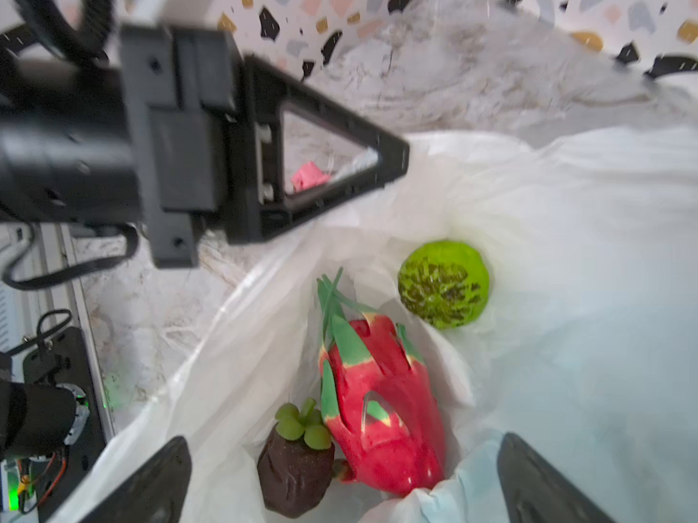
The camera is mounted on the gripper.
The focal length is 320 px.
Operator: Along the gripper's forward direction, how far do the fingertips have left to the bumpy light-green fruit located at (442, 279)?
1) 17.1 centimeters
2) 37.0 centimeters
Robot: 1
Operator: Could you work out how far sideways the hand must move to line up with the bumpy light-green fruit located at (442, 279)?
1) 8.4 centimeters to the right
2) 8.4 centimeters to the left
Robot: 1
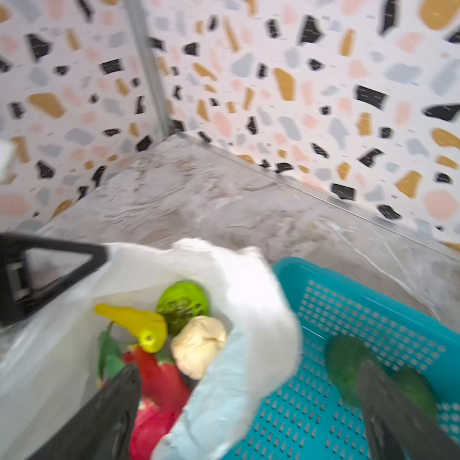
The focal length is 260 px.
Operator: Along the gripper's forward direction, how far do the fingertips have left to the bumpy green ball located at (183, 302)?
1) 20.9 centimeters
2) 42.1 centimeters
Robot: 1
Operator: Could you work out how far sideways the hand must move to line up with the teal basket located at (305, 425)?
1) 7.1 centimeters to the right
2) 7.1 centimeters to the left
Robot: 1
